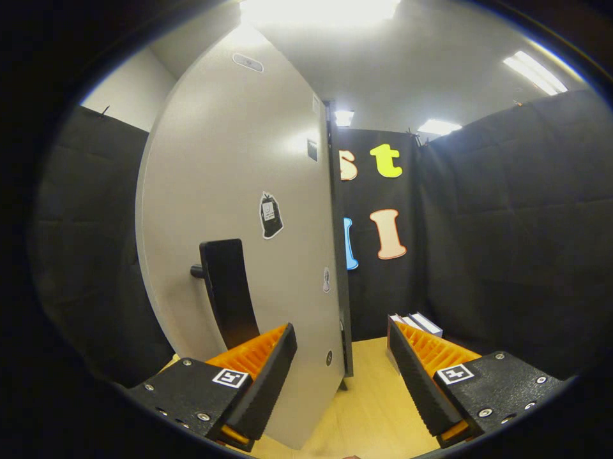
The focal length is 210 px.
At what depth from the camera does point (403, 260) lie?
1.134 meters

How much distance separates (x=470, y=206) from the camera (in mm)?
808

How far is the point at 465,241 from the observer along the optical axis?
83.1cm

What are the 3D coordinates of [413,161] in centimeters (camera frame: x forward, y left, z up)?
(124.6, -71.8, 55.7)

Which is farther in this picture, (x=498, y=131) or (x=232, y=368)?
(x=498, y=131)

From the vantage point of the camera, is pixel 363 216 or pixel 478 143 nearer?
pixel 478 143

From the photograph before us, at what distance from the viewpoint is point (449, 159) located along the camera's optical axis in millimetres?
939

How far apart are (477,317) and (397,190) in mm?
983

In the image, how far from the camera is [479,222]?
75.2 cm

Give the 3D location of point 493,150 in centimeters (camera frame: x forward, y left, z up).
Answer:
(62.8, -86.0, 46.6)

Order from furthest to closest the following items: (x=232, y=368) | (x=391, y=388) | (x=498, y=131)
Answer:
(x=498, y=131) → (x=391, y=388) → (x=232, y=368)

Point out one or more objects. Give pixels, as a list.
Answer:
- wooden tabletop (371, 408)

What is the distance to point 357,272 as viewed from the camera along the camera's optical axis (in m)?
1.157

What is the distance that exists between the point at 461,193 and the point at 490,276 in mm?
525

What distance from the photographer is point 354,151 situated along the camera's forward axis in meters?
1.289

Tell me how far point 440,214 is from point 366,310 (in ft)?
2.581

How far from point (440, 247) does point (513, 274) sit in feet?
1.594

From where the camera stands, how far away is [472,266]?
0.769m
